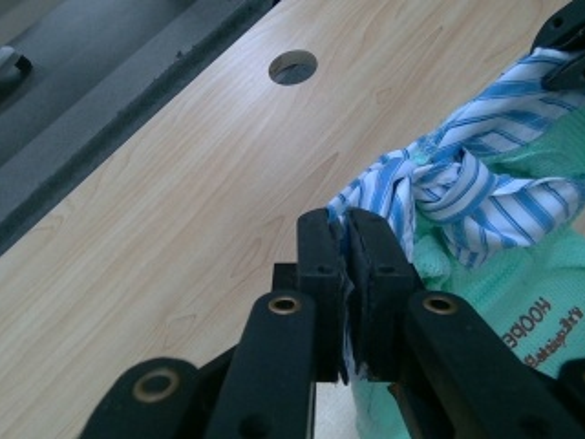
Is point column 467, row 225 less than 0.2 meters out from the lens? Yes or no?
Yes
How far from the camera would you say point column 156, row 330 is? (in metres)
0.289 meters
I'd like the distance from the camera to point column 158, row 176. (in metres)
0.358 meters
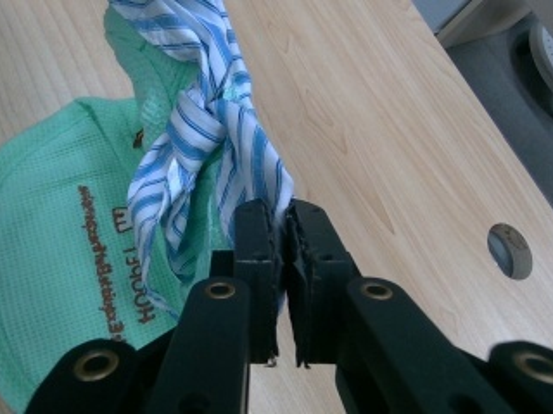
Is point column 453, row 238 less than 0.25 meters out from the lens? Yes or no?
No
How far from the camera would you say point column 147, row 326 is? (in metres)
0.198 meters
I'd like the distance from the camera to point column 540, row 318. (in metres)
0.318 meters
